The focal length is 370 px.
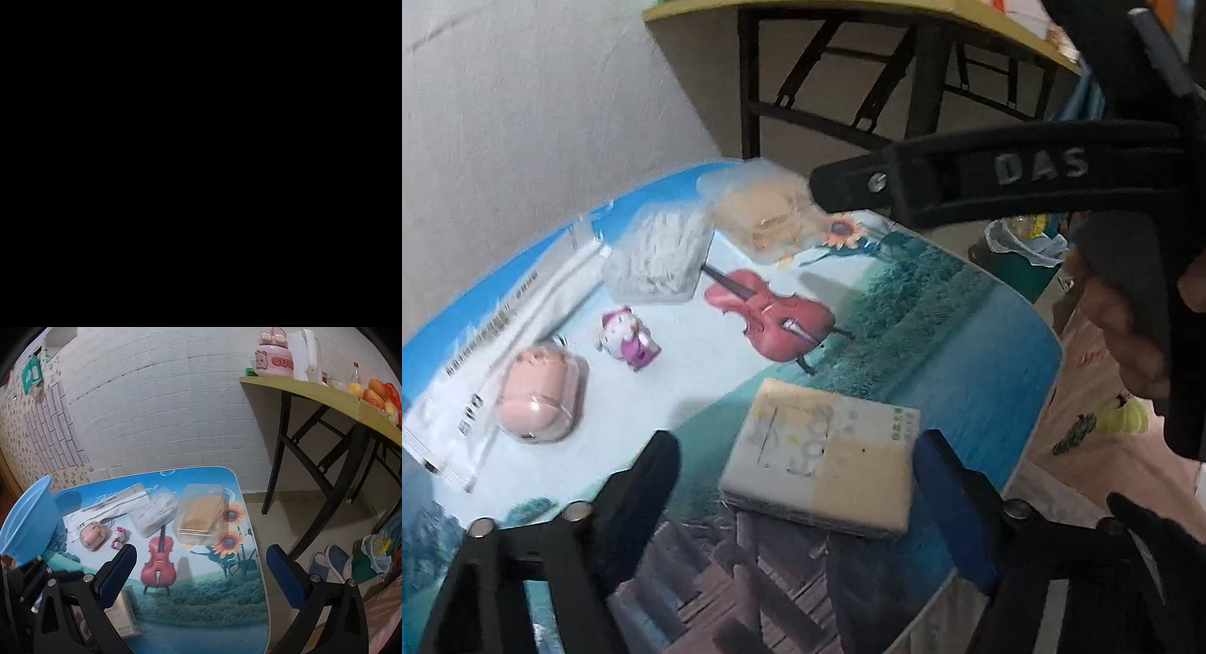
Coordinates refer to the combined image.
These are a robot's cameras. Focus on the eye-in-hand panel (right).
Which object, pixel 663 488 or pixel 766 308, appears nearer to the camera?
pixel 663 488

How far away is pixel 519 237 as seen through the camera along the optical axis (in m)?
0.549

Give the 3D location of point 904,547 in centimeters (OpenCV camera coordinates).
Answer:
(3.7, 8.0, 11.3)

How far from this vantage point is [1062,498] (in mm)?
184

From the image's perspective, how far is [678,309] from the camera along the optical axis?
0.195 m

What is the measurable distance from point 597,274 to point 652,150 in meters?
0.603

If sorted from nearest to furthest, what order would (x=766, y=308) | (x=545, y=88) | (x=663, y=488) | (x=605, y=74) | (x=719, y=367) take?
(x=663, y=488) < (x=719, y=367) < (x=766, y=308) < (x=545, y=88) < (x=605, y=74)

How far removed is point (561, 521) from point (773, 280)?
0.172m

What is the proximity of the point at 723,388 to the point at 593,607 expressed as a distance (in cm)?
12.2

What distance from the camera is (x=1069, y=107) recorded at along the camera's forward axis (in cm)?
80.5

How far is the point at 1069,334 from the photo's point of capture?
0.737 meters

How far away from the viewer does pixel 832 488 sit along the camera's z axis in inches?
4.31

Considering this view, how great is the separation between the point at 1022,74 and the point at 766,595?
1417 millimetres

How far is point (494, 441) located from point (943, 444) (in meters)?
0.202

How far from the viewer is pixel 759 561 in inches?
4.34

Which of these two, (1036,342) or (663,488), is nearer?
(663,488)

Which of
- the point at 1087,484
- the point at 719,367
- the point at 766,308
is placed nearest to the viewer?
the point at 719,367

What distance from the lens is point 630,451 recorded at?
0.451 feet

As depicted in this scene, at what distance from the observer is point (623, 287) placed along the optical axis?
0.629ft

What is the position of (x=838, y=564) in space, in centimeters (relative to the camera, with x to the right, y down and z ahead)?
(1.2, 8.3, 11.0)

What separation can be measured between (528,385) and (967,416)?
19.5 cm

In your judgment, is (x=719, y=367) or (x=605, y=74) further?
(x=605, y=74)

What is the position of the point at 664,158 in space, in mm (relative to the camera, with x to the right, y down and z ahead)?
(-302, -369, 704)
